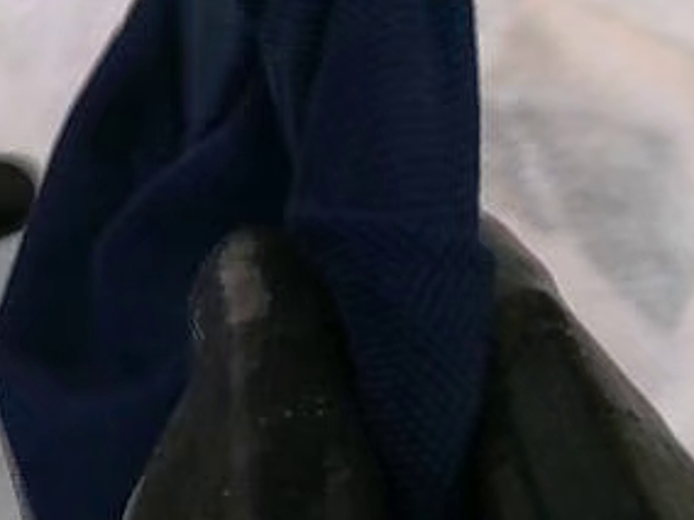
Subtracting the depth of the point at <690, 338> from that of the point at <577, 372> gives -79.4 centimeters.
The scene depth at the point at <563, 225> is 85.8 centimeters.
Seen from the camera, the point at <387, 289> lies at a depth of 6.5 centimeters.
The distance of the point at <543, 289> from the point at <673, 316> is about 83.0 centimeters.
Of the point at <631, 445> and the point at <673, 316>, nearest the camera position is the point at <631, 445>.
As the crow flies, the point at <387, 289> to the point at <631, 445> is 1.8 centimeters.
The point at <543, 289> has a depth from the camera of 7.0 centimeters.
